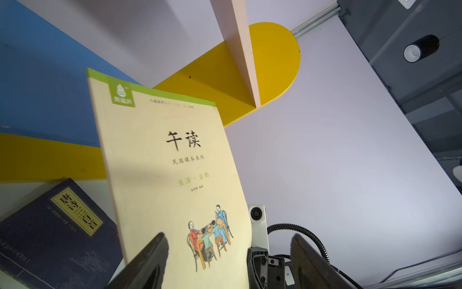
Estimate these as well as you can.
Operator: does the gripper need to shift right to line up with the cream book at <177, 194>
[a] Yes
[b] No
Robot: b
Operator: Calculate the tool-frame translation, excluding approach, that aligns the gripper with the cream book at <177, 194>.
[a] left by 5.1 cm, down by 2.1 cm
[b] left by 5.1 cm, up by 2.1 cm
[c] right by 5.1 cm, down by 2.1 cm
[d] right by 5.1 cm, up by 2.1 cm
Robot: a
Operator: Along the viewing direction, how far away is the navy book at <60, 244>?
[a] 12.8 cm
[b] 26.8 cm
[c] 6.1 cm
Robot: b
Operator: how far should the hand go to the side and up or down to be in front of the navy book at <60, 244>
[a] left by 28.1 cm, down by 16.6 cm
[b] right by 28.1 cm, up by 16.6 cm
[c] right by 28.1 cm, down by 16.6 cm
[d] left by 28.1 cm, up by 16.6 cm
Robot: a
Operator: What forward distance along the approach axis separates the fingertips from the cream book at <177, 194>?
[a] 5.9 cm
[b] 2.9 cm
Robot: a
